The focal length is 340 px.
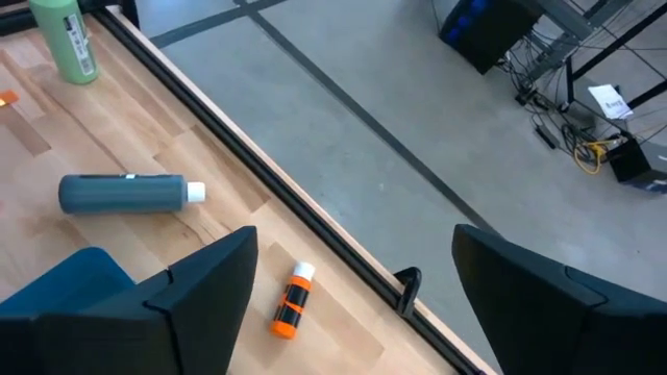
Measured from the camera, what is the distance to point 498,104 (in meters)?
2.44

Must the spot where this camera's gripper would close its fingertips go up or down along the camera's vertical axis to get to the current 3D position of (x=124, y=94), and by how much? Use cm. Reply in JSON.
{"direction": "up", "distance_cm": 16.1}

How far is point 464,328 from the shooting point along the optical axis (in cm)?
151.9

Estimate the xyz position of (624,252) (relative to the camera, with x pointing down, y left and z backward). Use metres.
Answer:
(0.445, -1.892, -2.168)

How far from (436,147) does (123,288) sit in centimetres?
186.7

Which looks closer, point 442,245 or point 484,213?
point 442,245

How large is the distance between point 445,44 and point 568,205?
1.44 metres

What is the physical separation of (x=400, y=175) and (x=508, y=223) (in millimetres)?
704

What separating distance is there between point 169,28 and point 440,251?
1.80 metres

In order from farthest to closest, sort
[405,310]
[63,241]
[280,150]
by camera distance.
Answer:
[280,150] > [405,310] > [63,241]

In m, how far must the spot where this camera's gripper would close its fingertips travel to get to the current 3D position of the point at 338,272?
0.42

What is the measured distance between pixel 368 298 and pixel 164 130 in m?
0.41

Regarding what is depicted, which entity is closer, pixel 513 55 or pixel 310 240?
pixel 310 240

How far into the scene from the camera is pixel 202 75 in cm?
168.4

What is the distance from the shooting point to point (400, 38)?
95.85 inches

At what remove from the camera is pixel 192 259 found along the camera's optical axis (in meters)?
0.08

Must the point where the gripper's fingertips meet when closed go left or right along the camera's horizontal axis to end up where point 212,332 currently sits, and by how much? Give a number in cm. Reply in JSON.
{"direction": "left", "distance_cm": 3.7}

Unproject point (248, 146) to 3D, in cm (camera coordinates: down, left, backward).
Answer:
(-6.2, 13.7, -55.8)

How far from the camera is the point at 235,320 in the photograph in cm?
8.7

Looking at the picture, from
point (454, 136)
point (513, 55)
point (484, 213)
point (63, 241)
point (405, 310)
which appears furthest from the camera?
point (513, 55)

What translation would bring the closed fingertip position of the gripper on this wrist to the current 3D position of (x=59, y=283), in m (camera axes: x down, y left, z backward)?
(0.091, 0.308, -0.258)

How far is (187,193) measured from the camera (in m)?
0.46

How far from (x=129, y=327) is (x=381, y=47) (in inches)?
97.57

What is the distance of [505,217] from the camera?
194.8 cm

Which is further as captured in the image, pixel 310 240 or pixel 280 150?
pixel 280 150

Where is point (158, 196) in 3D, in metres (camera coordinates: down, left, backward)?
(0.016, 0.226, -0.441)

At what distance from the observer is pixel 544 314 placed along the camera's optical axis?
0.229ft
